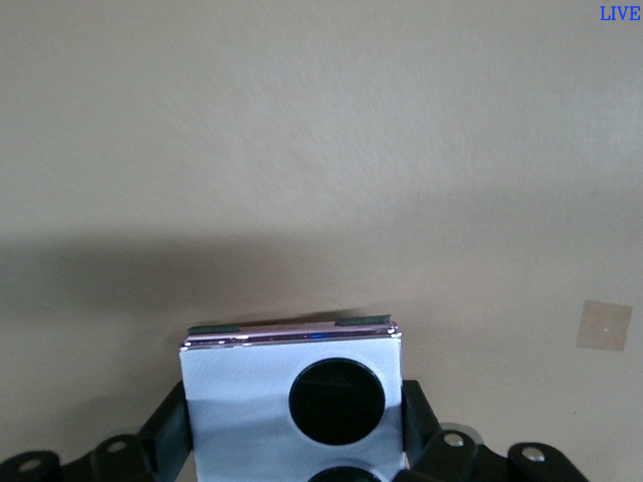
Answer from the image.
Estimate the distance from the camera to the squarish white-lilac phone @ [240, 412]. About 130 mm from the camera.
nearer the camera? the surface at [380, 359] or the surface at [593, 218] That would be the surface at [380, 359].
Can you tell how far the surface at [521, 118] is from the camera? Roughly 174 mm from the viewpoint.
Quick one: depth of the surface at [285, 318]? Roughly 161 mm.
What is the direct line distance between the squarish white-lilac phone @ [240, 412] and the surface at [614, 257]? Just about 190 mm.
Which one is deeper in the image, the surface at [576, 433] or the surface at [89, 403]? Farther: the surface at [576, 433]
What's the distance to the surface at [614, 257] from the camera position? Depth: 192 mm.
